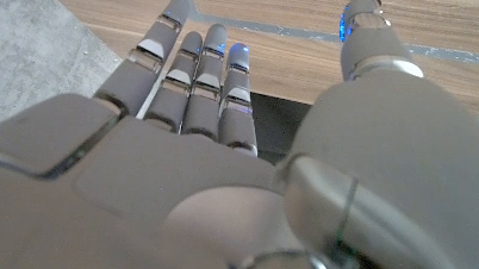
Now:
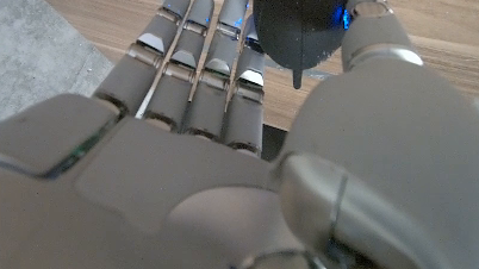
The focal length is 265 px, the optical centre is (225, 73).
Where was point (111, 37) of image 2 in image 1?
[108, 16]
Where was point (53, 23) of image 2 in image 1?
[47, 5]
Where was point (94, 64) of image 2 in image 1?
[89, 47]
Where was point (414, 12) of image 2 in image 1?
out of view
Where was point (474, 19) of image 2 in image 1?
out of view
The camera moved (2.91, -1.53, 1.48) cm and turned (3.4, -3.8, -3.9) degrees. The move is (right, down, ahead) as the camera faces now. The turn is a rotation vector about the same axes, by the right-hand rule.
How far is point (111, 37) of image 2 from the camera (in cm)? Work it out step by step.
Match in image 1: (108, 16)
Lens distortion: small
Corrected for the turn = (108, 16) rotated by (-3.4, 3.8, 3.9) degrees = (133, 27)
Shift in x = 133 - 111 = 22 px
Pixels from centre = 133 - 225 = -92 px
Depth = (focal length * move right - pixels from centre * move ahead) / shift = (265 * 2.91 - (-92) * 1.48) / 22 = (771.15 - (-136.16)) / 22 = 907.31 / 22 = 41.2 cm
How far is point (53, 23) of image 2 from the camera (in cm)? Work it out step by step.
Match in image 1: (47, 5)
Lens distortion: small, but non-square pixels can throw off triangulation
Depth by eye ~ 39.7 cm
